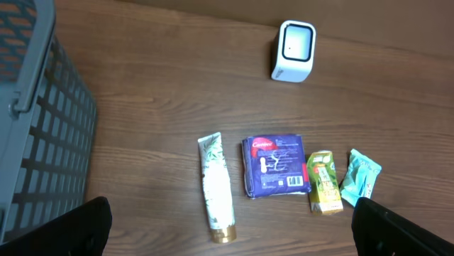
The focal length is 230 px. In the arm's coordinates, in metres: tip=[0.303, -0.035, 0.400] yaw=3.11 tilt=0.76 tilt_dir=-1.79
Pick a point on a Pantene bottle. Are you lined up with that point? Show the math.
Pantene bottle: pixel (215, 173)
Going straight down, the gripper lands at: (192, 199)
Gap right in the picture ~ 0.039 m
Gap up in the picture ~ 0.050 m
Picture right, in the arm's axes = (cos(yaw), sin(yaw)) = (cos(3.11), sin(3.11)) = (-1.000, 0.032)
Picture up, in the arm's axes = (-sin(yaw), cos(yaw)) = (-0.032, -1.000)
Move = gap right * picture right + gap up * picture up = 0.039 * (-1.000, 0.032) + 0.050 * (-0.032, -1.000) = (-0.041, -0.049) m
Target = tip + move = (0.303, -0.035) + (-0.041, -0.049) = (0.262, -0.084) m
Distance to move = sqrt((-0.041)**2 + (-0.049)**2) = 0.064 m
Lined up (within 0.02 m)? 0.064 >= 0.02, so no
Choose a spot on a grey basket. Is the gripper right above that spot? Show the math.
Grey basket: pixel (47, 105)
Going straight down, the gripper lands at: (192, 199)
Gap right in the picture ~ -0.186 m
Gap up in the picture ~ 0.107 m
Picture right, in the arm's axes = (cos(yaw), sin(yaw)) = (cos(3.11), sin(3.11)) = (-1.000, 0.032)
Picture up, in the arm's axes = (-sin(yaw), cos(yaw)) = (-0.032, -1.000)
Move = gap right * picture right + gap up * picture up = -0.186 * (-1.000, 0.032) + 0.107 * (-0.032, -1.000) = (0.183, -0.113) m
Target = tip + move = (0.303, -0.035) + (0.183, -0.113) = (0.486, -0.148) m
Distance to move = sqrt(0.183**2 + (-0.113)**2) = 0.215 m
Lined up (within 0.02 m)? 0.215 >= 0.02, so no
